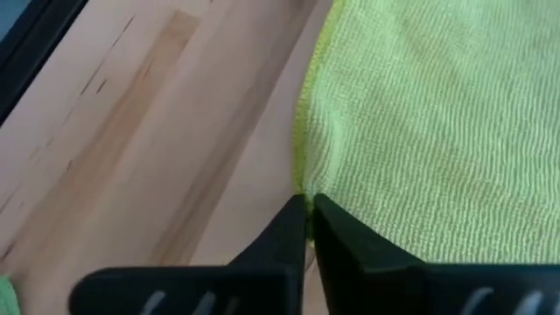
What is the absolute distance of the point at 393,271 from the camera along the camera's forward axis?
4.4cm

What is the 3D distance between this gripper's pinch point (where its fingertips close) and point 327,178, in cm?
1.4

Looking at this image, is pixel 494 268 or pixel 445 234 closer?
pixel 494 268

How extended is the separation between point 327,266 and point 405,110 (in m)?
0.077

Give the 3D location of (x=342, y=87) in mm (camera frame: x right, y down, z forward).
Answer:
(27, -31, 124)

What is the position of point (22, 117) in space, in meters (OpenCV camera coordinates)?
(-0.105, -0.017, 0.114)

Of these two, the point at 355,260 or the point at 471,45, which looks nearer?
the point at 355,260

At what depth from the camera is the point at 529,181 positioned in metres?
0.113

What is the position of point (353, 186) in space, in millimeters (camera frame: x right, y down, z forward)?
(29, 11, 113)

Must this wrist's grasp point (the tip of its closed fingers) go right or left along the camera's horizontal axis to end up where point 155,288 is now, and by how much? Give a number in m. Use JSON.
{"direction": "left", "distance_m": 0.026}

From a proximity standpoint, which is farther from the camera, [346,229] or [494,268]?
[346,229]

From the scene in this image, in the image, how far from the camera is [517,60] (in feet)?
0.420

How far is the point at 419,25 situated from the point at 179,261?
14.8 cm

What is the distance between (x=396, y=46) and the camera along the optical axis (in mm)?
131

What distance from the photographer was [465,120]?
0.398ft

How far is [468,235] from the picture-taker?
109 mm

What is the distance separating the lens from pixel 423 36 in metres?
0.133

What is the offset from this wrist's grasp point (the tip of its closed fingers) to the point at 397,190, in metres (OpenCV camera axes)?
(0.036, -0.006, 0.004)

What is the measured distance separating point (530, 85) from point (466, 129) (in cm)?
3.8

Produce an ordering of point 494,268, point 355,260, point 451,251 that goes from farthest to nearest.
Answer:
point 451,251 > point 355,260 > point 494,268

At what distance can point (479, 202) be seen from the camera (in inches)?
4.40

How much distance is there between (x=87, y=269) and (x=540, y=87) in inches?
7.94

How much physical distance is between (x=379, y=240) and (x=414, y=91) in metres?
0.083

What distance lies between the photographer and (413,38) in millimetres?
133

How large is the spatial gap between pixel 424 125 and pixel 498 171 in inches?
1.34

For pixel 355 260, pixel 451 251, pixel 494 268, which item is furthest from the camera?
pixel 451 251
